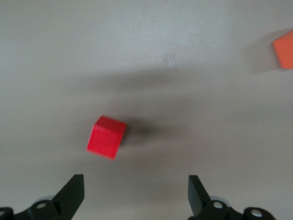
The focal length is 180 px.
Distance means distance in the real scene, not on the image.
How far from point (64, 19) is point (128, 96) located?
155mm

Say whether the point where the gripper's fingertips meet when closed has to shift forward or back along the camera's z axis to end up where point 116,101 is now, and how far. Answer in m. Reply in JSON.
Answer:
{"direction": "forward", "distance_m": 0.151}

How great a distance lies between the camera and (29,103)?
31.6cm

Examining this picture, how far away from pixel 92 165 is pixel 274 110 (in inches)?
14.22

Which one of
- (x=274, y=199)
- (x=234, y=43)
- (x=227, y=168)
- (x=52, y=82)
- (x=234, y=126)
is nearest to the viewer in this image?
(x=234, y=43)

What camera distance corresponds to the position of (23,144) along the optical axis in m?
0.34

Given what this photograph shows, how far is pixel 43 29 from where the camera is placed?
277mm

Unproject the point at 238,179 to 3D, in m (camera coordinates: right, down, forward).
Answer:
(0.188, 0.141, 0.367)

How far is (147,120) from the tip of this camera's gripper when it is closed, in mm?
169

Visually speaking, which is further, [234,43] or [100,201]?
[100,201]

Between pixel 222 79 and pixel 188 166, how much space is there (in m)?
0.18

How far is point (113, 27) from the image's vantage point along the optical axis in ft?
0.91

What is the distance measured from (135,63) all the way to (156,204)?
0.988 feet

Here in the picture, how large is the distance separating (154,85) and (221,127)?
0.15m

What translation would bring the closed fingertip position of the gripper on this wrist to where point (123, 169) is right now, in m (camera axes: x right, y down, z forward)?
(-0.040, 0.055, 0.197)

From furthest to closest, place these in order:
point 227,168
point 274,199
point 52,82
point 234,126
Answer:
point 274,199, point 227,168, point 234,126, point 52,82

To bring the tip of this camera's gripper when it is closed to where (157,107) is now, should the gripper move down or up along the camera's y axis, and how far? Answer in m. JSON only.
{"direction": "up", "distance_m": 0.070}

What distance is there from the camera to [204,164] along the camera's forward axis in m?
0.36

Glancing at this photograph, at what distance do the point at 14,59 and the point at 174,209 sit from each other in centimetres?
42.8

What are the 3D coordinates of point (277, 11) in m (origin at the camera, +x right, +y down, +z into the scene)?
(0.197, -0.153, 0.267)

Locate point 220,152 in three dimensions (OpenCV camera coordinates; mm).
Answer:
(141, 78, 346)

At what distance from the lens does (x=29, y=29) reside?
277 mm

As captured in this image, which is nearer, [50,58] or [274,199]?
[50,58]

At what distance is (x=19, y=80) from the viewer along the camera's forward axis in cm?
30.3

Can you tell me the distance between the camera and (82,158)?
35.3 centimetres

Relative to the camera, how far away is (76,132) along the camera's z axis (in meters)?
0.34

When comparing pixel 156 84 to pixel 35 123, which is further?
pixel 35 123
